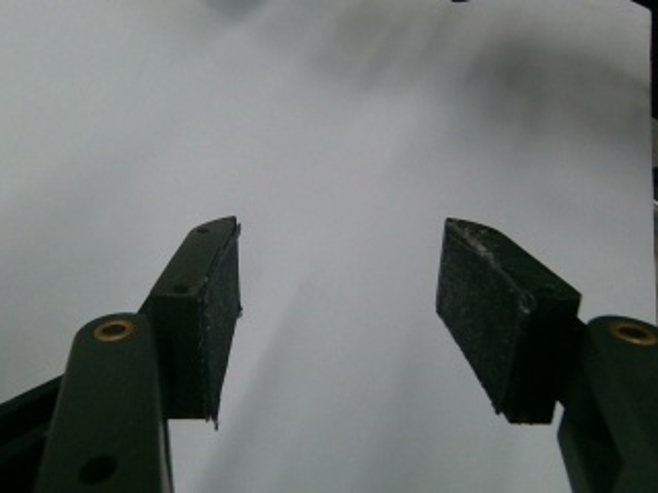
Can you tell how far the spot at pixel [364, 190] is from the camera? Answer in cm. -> About 23.2 centimeters from the camera.
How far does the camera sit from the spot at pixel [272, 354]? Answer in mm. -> It's 178 millimeters away.
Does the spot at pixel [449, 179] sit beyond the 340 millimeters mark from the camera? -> no
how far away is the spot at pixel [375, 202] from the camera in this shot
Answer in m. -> Around 0.230 meters.
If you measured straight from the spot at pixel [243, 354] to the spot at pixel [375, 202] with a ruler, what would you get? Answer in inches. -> My estimate is 4.0 inches.
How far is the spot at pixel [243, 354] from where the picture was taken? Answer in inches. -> It's roughly 6.9 inches from the lens.
